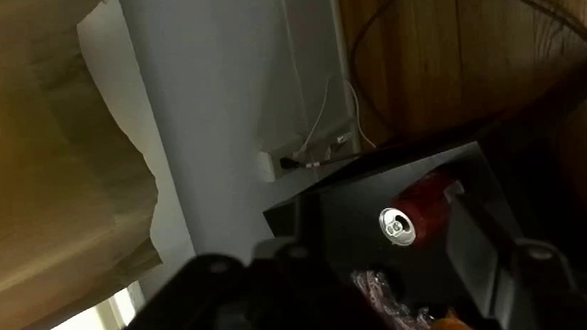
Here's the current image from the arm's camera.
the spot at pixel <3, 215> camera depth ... 65.8 centimeters.
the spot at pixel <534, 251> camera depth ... 12.6 centimeters.
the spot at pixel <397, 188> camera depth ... 78.7 centimeters.
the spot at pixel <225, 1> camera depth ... 107.3 centimeters.
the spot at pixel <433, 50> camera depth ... 120.6 centimeters.
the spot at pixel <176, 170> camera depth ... 101.2 centimeters.
